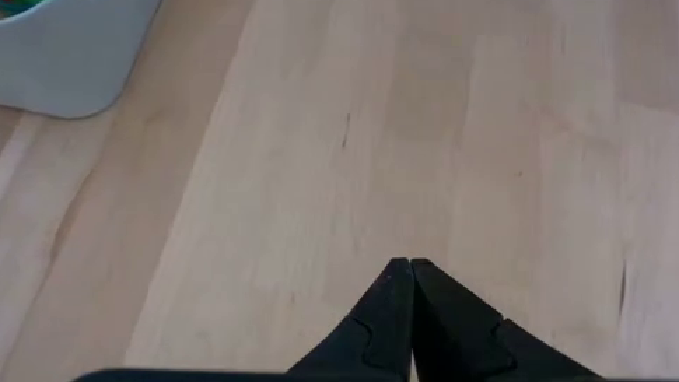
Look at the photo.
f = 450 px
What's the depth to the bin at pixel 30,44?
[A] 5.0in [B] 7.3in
[B] 7.3in
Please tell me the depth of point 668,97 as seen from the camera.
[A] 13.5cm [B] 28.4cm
[B] 28.4cm
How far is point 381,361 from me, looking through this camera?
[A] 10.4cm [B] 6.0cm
[B] 6.0cm
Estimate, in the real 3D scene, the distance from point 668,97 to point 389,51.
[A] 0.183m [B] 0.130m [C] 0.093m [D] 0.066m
[A] 0.183m
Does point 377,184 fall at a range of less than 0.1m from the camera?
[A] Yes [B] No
[B] No
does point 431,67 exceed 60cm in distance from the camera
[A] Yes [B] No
[B] No
